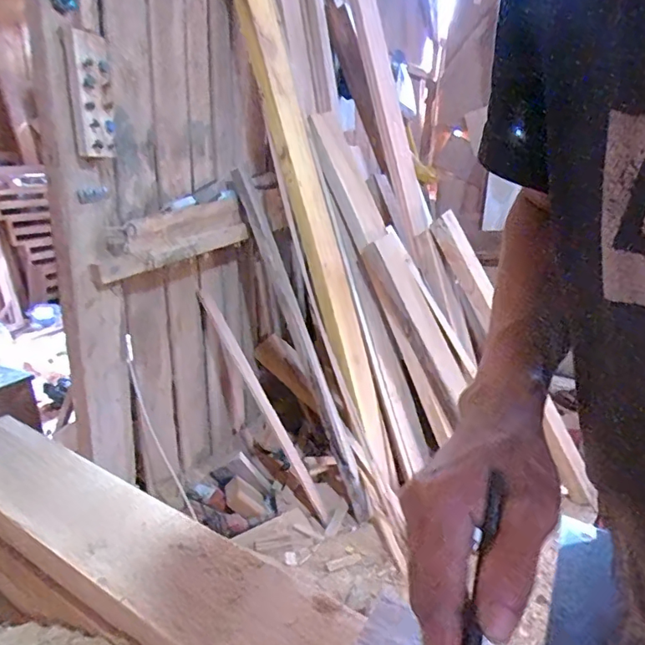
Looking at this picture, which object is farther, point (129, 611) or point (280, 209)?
point (280, 209)

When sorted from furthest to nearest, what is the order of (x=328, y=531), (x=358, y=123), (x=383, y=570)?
1. (x=358, y=123)
2. (x=328, y=531)
3. (x=383, y=570)

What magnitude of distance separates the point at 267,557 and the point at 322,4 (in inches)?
76.19

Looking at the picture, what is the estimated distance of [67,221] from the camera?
111.9 centimetres

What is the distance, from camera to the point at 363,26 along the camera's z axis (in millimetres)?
1686

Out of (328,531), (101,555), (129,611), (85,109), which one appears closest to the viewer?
(129,611)

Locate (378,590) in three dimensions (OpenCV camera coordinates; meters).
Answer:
(0.162, 0.767, 1.440)

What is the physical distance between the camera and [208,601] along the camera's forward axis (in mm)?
449

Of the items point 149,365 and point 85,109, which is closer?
point 85,109

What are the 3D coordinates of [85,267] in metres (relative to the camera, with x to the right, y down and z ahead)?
(-0.579, -0.134, 1.229)

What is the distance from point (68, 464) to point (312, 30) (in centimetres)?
172.4

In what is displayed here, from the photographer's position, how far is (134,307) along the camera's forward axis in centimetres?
140.8

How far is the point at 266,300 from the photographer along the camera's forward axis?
1965mm

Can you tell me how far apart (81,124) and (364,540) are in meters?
1.39

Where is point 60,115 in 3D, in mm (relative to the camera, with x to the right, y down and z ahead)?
(-530, -419, 1017)

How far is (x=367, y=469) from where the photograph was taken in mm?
1733

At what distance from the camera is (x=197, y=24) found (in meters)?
1.43

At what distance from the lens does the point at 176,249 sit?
142.5cm

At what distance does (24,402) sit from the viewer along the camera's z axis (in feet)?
6.53

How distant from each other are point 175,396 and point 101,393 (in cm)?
33.0

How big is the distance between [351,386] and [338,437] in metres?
0.19

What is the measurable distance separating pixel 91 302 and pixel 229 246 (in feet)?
1.65

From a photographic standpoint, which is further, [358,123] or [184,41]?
[358,123]
